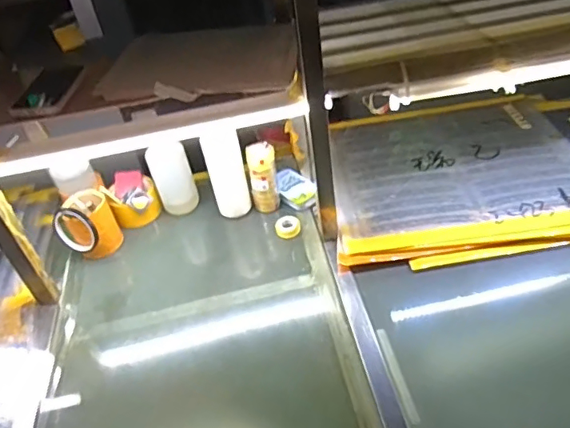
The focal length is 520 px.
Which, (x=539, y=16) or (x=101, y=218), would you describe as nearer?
(x=539, y=16)

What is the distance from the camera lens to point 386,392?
28.22 inches

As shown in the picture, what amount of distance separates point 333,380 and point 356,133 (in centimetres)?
60.4

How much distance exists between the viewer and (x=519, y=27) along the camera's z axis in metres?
0.796

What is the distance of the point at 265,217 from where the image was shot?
105.4 centimetres

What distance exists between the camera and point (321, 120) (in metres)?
0.797

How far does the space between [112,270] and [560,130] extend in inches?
37.84

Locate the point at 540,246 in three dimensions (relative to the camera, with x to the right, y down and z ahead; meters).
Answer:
(0.438, 0.056, 0.888)

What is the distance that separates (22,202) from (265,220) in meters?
0.539

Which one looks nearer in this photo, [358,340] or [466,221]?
[358,340]

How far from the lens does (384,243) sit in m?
0.916

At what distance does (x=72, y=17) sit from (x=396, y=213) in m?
1.429

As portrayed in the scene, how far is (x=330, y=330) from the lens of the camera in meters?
0.801

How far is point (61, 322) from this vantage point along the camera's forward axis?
889mm

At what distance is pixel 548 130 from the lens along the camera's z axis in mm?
1097

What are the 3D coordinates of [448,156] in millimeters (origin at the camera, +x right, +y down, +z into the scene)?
(339, -119, 1070)

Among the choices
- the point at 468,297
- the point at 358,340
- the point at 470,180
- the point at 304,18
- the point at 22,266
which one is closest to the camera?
the point at 304,18

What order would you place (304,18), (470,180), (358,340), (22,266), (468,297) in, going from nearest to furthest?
(304,18)
(358,340)
(22,266)
(470,180)
(468,297)

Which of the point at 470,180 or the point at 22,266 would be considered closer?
the point at 22,266

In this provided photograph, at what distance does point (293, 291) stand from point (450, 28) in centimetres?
50.5

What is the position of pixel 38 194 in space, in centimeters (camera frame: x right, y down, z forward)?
(-54.3, -4.2, 115.6)

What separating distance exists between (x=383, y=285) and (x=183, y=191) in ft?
1.650

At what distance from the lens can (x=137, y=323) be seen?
87.0 centimetres
